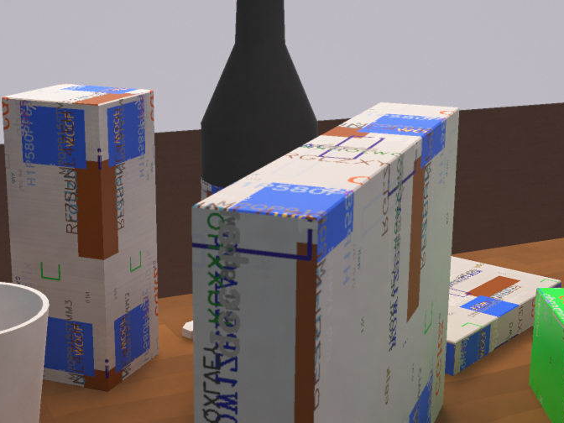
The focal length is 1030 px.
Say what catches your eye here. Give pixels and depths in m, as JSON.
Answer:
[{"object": "box", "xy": [330, 277], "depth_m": 0.401}]

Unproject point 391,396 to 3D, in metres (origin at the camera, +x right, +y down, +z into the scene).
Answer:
(0.057, 0.096, 0.530)

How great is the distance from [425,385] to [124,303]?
0.723ft

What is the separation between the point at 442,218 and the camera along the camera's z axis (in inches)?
24.40

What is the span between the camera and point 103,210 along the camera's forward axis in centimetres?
67.3

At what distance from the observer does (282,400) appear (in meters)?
0.40

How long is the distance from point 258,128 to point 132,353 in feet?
0.67

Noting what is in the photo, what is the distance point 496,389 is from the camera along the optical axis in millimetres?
714

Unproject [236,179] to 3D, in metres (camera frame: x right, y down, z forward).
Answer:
(-0.028, -0.020, 0.639)

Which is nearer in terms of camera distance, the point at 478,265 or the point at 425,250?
the point at 425,250

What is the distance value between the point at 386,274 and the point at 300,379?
4.34 inches

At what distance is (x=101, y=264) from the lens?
681 mm

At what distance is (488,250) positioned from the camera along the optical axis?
1.04 meters

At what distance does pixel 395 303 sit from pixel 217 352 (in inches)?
5.48

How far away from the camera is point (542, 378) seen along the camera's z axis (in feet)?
2.25

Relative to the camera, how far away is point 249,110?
63.1 cm
